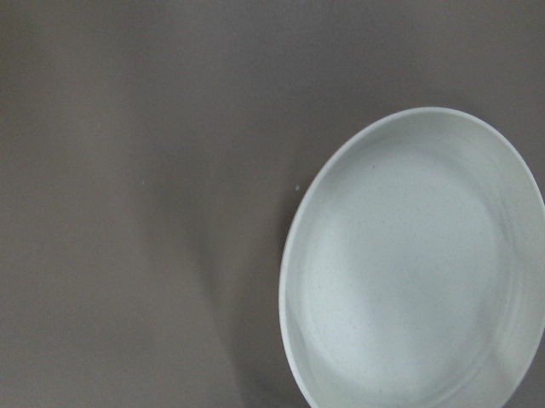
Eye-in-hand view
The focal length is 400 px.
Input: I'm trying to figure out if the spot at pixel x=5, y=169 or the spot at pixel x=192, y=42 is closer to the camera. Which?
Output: spot at pixel x=5, y=169
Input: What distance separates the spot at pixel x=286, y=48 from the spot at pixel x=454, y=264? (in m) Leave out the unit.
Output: 0.174
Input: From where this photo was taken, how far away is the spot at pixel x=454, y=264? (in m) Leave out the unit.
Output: 0.262
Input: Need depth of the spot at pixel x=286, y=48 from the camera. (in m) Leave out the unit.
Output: 0.217
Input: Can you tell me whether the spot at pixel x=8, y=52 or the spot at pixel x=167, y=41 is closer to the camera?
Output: spot at pixel x=8, y=52
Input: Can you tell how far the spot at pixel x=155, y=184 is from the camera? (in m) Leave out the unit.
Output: 0.191
